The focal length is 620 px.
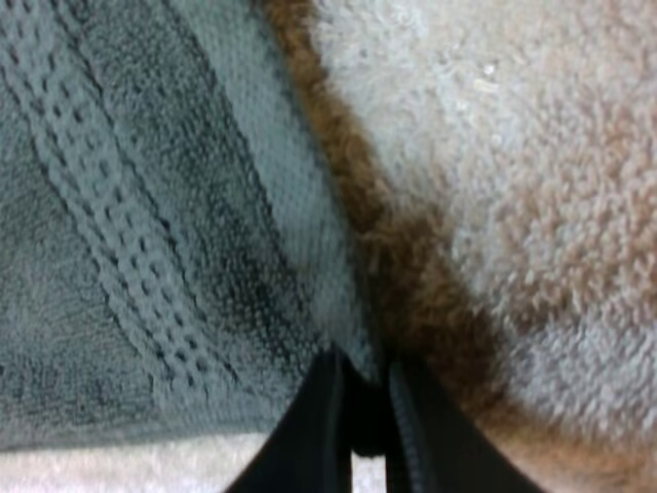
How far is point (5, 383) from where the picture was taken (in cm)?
17.0

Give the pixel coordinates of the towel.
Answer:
(154, 206)

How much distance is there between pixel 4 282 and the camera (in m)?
0.157
